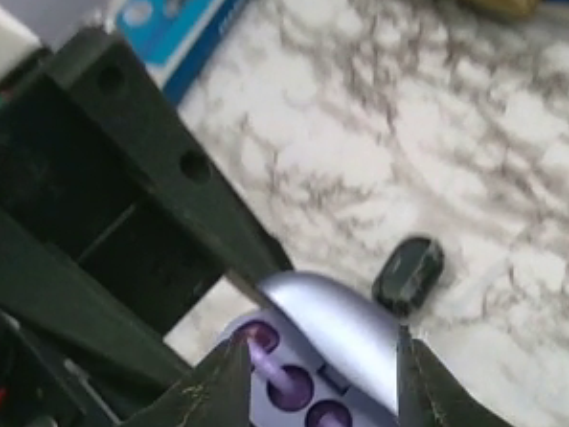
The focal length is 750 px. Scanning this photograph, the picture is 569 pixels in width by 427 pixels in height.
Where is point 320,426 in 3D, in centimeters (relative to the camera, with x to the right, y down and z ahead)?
(1.0, 5.6, 19.6)

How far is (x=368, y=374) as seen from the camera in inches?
7.16

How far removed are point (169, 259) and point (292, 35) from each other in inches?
20.35

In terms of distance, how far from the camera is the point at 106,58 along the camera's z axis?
206 mm

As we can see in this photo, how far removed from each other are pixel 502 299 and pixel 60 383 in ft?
1.111

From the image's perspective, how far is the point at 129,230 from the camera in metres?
0.226

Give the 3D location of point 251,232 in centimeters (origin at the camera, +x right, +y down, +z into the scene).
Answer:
(-0.9, 0.6, 21.9)

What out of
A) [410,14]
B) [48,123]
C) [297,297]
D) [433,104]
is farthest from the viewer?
[410,14]

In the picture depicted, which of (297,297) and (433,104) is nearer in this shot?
(297,297)

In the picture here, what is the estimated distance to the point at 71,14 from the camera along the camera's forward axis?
2.720 ft

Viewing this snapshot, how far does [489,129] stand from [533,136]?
36 mm

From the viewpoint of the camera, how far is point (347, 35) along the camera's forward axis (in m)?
0.694

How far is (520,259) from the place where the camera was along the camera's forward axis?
0.534 meters

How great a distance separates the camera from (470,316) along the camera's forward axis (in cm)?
52.4

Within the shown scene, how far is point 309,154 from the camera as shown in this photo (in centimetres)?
63.8

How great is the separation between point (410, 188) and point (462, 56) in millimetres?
137

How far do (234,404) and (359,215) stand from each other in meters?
0.467

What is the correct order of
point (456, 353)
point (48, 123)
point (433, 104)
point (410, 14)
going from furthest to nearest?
point (410, 14) > point (433, 104) > point (456, 353) > point (48, 123)

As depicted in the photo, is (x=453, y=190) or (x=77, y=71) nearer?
(x=77, y=71)

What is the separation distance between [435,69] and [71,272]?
494 mm

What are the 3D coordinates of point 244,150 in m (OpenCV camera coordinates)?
(-0.034, -0.054, 0.660)

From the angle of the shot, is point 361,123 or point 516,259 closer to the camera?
point 516,259

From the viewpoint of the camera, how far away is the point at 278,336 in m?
0.205
